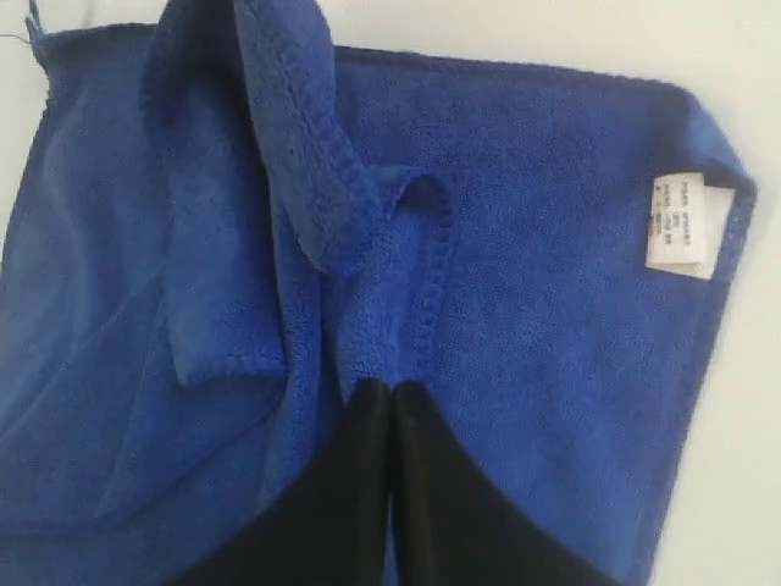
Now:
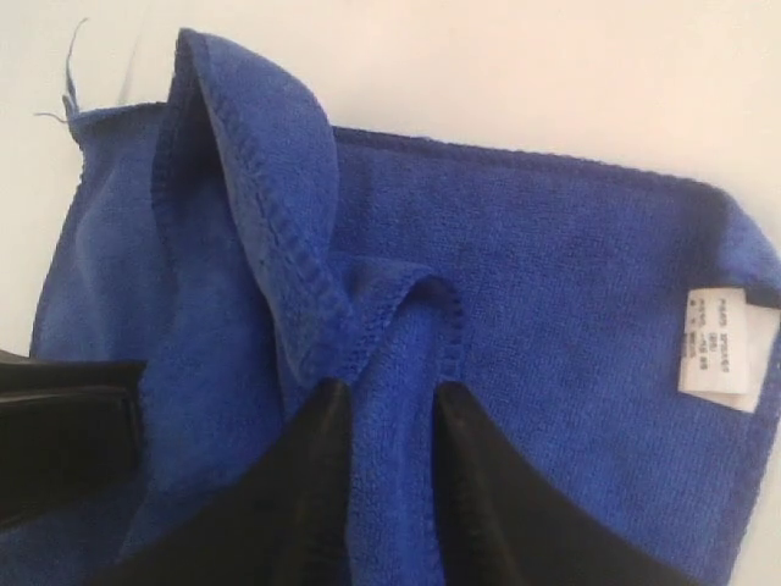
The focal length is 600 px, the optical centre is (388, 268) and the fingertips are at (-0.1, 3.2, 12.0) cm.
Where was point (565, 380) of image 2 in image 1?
[545, 266]
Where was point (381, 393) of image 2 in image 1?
[378, 287]
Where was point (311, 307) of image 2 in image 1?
[341, 193]
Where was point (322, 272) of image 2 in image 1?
[353, 162]
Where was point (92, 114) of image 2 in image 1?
[58, 35]
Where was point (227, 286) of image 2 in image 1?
[218, 193]
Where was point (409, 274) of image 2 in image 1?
[405, 173]
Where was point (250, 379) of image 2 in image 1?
[246, 277]
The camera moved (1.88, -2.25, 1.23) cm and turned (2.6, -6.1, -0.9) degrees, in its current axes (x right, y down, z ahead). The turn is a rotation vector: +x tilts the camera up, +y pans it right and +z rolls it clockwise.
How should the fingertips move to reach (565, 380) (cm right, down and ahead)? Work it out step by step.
In image 1: (545, 266)
Lens distortion: small
With the camera's turn undone = (545, 266) rotated by (-2.6, 6.1, 0.9) degrees = (615, 297)
Disparity in y = 297 - 380 = -83 px
Pixels from centre = 297 - 268 = 29 px
Depth = (focal length * move down - pixels from centre * move ahead) / disparity = (600 * (-2.25) - 29 * 1.23) / (-83) = (-1350 - 35.67) / (-83) = -1385.67 / (-83) = 16.7 cm
Right of the camera = (x - centre x) * depth / focal length = (565 - 388) * 16.7 / 600 = 4.9 cm
Down from the camera = (y - centre y) * depth / focal length = (380 - 268) * 16.7 / 600 = 3.1 cm
From the fingertips = (right, down, depth) - fingertips = (4.9, 3.1, 16.7) - (-0.1, 3.2, 12.0) = (5.0, -0.1, 4.7) cm
Would closing now pinch that exact spot? no
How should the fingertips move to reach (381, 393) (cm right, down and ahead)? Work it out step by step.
In image 1: (378, 287)
Lens distortion: small
With the camera's turn undone = (378, 287) rotated by (-2.6, 6.1, 0.9) degrees = (442, 315)
Disparity in y = 315 - 393 = -78 px
Pixels from centre = 315 - 268 = 47 px
Depth = (focal length * move down - pixels from centre * move ahead) / disparity = (600 * (-2.25) - 47 * 1.23) / (-78) = (-1350 - 57.81) / (-78) = -1407.81 / (-78) = 18.0 cm
Right of the camera = (x - centre x) * depth / focal length = (381 - 388) * 18.0 / 600 = -0.2 cm
Down from the camera = (y - centre y) * depth / focal length = (393 - 268) * 18.0 / 600 = 3.8 cm
From the fingertips = (right, down, depth) - fingertips = (-0.2, 3.8, 18.0) - (-0.1, 3.2, 12.0) = (-0.1, 0.6, 6.0) cm
Would closing now pinch that exact spot? no
